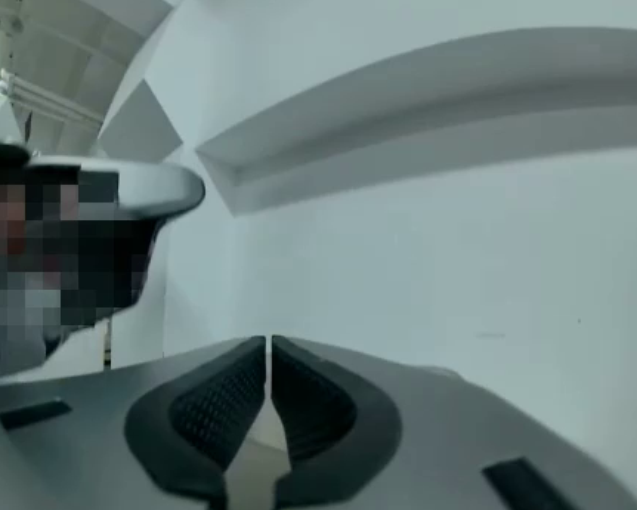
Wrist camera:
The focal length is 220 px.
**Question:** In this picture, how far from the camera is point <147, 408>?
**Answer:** 0.042 m.

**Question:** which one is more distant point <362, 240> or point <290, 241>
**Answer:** Point <290, 241>.

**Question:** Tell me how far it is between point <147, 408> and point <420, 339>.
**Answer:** 0.425 m.

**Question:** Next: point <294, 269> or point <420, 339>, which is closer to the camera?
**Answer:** Point <420, 339>.

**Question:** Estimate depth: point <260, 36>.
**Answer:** 0.423 m.

